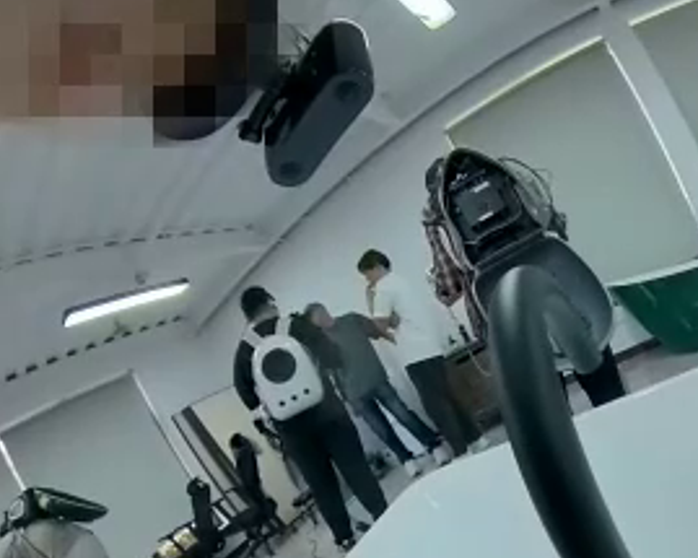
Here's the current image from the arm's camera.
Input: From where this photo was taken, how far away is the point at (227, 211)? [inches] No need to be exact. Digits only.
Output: 166
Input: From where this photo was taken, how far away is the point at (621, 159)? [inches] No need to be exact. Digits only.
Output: 113
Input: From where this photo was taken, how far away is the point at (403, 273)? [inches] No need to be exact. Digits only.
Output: 157
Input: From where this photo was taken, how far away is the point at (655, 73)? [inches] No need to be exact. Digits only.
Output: 103
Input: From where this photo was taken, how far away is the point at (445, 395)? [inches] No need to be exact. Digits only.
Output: 122
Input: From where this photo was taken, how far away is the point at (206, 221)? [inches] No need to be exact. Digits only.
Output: 165
